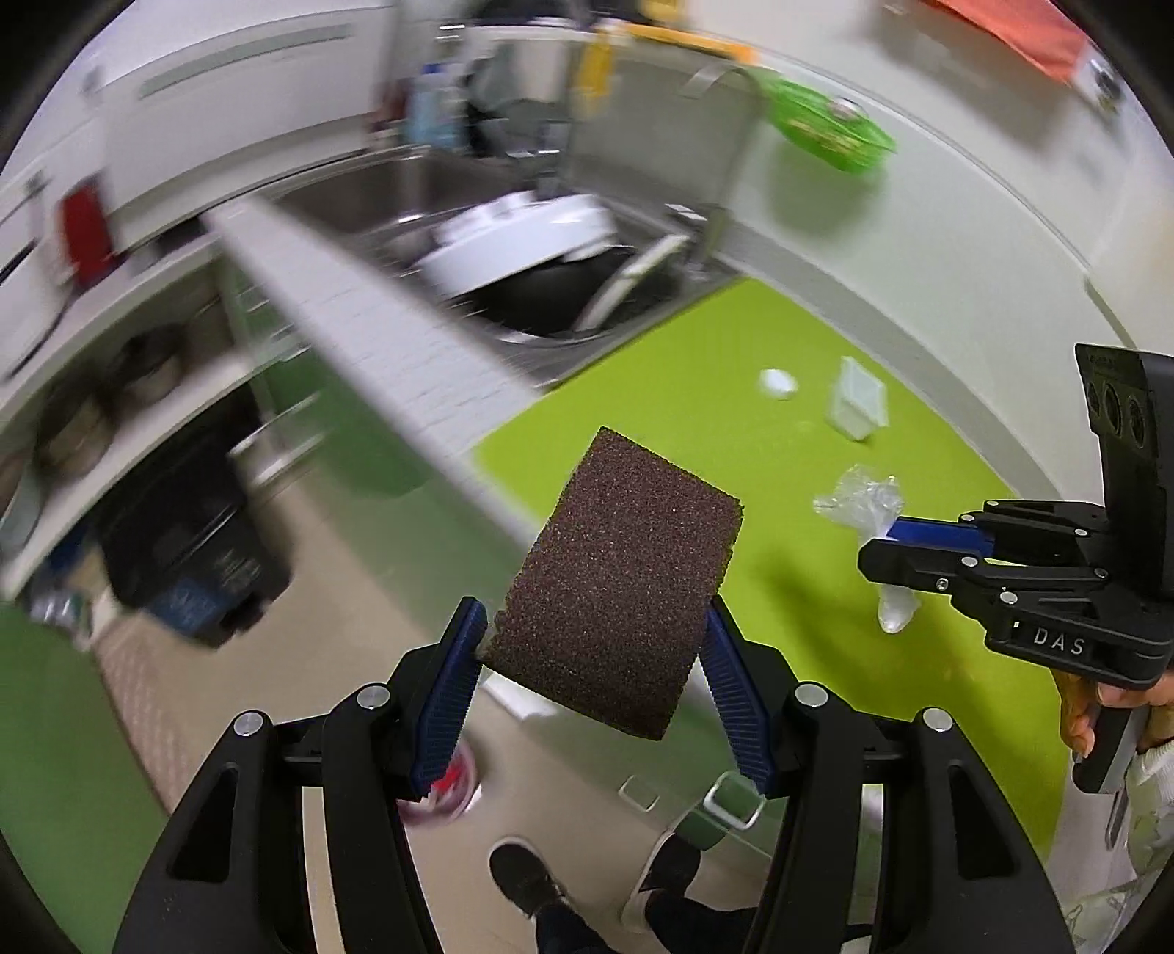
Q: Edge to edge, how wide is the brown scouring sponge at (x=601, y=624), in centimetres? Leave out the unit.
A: 4.6
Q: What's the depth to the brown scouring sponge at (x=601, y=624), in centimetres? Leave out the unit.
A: 9.9
